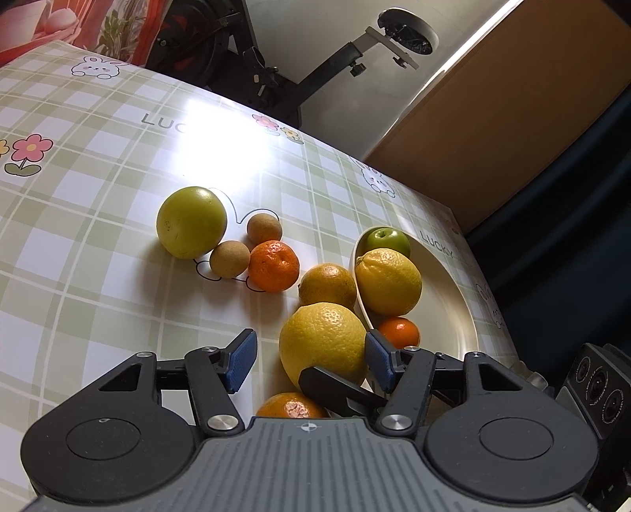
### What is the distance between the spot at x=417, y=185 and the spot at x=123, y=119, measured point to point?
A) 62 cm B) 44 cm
A) 62 cm

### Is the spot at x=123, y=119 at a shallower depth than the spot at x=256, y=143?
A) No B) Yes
B) Yes

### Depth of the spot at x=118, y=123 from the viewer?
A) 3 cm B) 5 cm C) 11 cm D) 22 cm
D) 22 cm

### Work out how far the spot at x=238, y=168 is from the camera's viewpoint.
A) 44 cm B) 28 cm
B) 28 cm

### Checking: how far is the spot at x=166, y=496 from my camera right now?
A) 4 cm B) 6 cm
A) 4 cm

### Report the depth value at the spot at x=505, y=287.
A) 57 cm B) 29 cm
A) 57 cm

